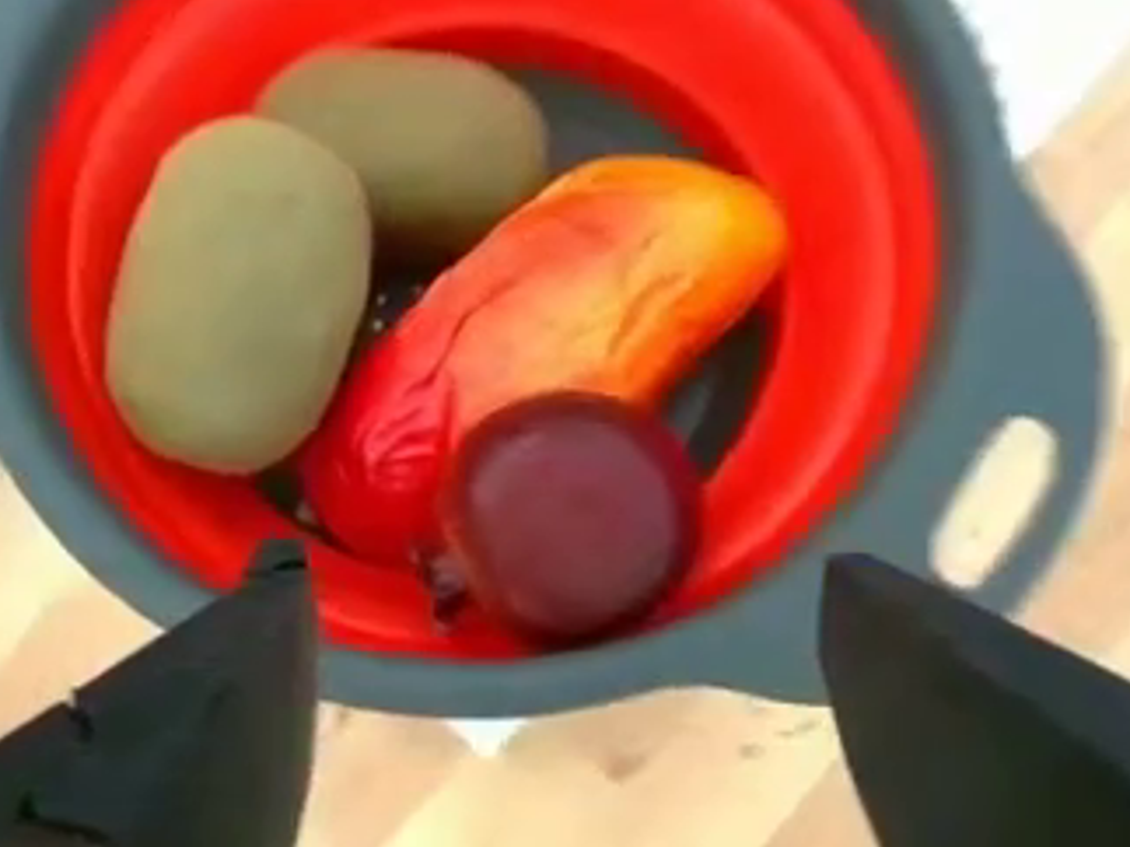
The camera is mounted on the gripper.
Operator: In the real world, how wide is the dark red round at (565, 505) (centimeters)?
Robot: 4 cm
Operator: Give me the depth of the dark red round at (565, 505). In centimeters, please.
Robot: 19 cm
